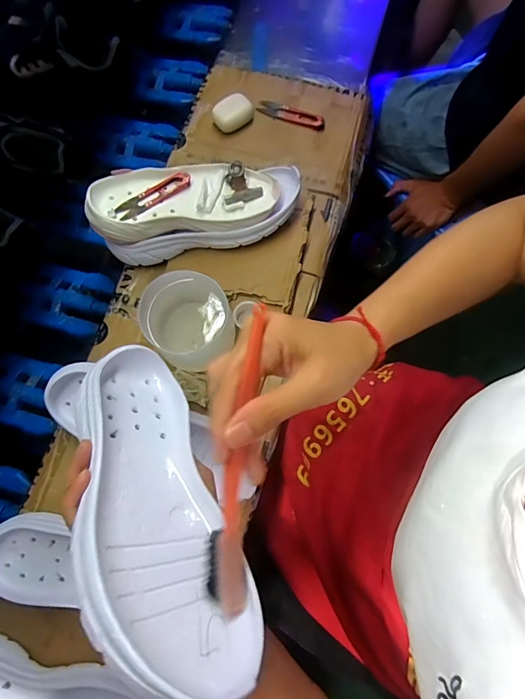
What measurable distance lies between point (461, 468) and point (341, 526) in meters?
0.207

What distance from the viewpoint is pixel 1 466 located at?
0.478 meters

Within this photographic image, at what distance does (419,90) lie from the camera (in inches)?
29.13

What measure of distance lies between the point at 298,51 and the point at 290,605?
83.0 centimetres

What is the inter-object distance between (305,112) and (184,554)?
0.597 meters

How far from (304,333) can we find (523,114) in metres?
0.541

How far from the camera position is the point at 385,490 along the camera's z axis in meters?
0.426

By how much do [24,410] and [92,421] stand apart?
30.6 centimetres

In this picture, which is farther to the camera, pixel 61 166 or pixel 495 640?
pixel 61 166

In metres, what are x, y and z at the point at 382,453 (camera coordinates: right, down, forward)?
(0.138, 0.121, 0.458)

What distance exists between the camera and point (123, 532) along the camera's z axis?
235 mm

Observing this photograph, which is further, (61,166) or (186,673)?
(61,166)

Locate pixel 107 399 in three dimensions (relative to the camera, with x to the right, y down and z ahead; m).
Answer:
(-0.123, 0.040, 0.306)

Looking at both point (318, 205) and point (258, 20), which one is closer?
point (318, 205)

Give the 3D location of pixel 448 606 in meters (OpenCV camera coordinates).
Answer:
(0.103, 0.144, 0.220)

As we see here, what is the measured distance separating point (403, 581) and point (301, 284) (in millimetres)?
344

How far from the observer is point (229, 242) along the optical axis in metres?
0.494

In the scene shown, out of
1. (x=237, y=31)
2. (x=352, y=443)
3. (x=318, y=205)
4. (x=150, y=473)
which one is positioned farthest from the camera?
(x=237, y=31)

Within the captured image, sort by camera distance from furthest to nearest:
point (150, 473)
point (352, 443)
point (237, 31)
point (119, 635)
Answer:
1. point (237, 31)
2. point (352, 443)
3. point (150, 473)
4. point (119, 635)

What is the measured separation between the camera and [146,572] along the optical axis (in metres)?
0.222

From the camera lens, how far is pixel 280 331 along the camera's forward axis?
226 millimetres

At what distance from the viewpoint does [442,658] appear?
206mm

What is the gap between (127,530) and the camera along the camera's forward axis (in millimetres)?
237
